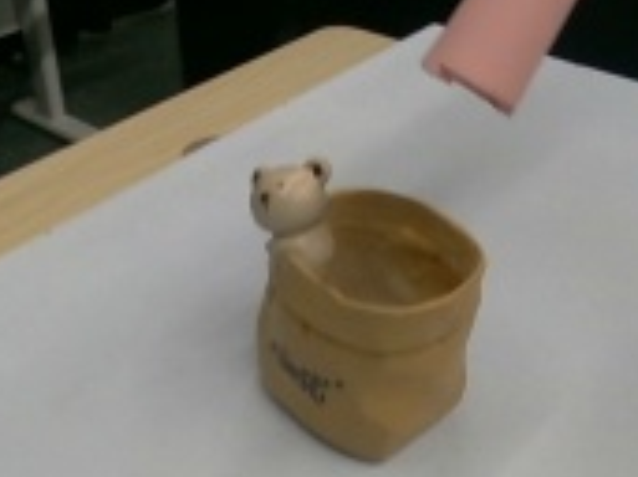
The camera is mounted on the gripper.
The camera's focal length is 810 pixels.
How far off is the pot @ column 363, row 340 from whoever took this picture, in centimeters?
27 cm
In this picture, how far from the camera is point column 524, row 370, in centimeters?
35 cm
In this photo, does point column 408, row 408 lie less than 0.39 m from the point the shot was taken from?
yes
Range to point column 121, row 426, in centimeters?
32 cm
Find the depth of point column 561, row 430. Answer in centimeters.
33 cm
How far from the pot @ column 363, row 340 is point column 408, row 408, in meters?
0.04 m
